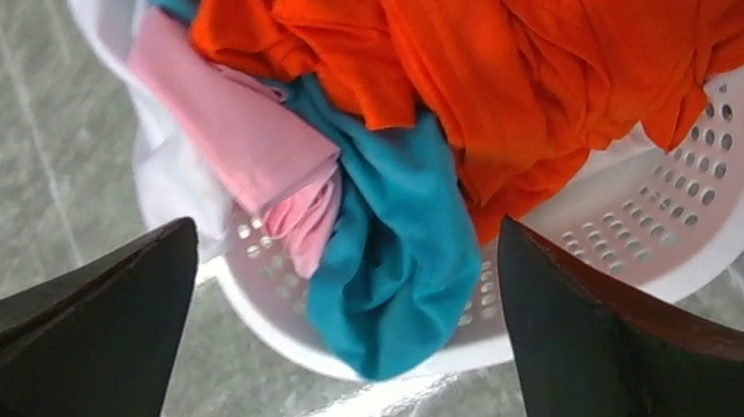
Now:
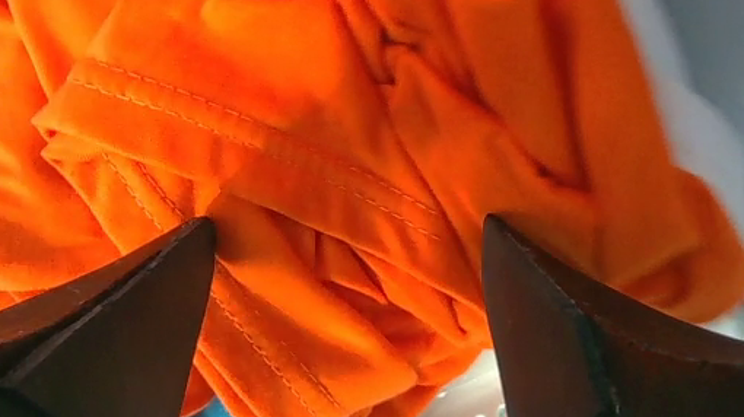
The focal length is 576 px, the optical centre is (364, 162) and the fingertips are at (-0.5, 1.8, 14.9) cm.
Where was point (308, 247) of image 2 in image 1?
[503, 15]
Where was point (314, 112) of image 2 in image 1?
out of view
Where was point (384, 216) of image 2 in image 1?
[548, 11]
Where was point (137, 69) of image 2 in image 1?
out of view
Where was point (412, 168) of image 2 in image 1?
out of view
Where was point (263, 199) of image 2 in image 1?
out of view
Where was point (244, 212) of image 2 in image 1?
out of view
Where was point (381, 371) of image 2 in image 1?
[530, 117]
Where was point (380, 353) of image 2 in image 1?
[530, 104]
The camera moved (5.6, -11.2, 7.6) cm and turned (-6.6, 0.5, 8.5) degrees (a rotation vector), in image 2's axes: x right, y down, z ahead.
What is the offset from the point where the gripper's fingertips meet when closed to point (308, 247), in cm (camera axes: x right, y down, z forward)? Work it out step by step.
Same point in image 1: (503, 15)
Lens distortion: small
Corrected for the turn = (503, 15) rotated by (6.6, -0.5, -8.5) degrees = (474, -77)
Parallax in y = -77 - 247 = -324 px
Pixels from centre = -77 - 162 = -239 px
Depth = (focal length * move down - pixels from centre * move ahead) / parallax = (576 * (-11.2) - (-239) * 7.6) / (-324) = (-6451.2 - (-1816.4)) / (-324) = -4634.8 / (-324) = 14.3 cm
Right of the camera = (x - centre x) * depth / focal length = (308 - 364) * 14.3 / 576 = -1.4 cm
Down from the camera = (y - centre y) * depth / focal length = (247 - 162) * 14.3 / 576 = 2.1 cm
From the fingertips = (right, down, depth) - fingertips = (-1.4, 2.1, 14.3) - (-0.5, 1.8, 14.9) = (-0.9, 0.3, -0.6) cm
Between the fingers? yes
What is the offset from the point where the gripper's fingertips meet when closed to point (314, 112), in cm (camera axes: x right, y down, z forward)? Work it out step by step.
Same point in image 1: out of view, so can't triangulate
Depth ~ 14.0 cm
Right of the camera = (x - centre x) * depth / focal length = (314 - 364) * 14.0 / 576 = -1.2 cm
Down from the camera = (y - centre y) * depth / focal length = (112 - 162) * 14.0 / 576 = -1.2 cm
From the fingertips = (right, down, depth) - fingertips = (-1.2, -1.2, 14.0) - (-0.5, 1.8, 14.9) = (-0.7, -3.0, -0.9) cm
Between the fingers? no
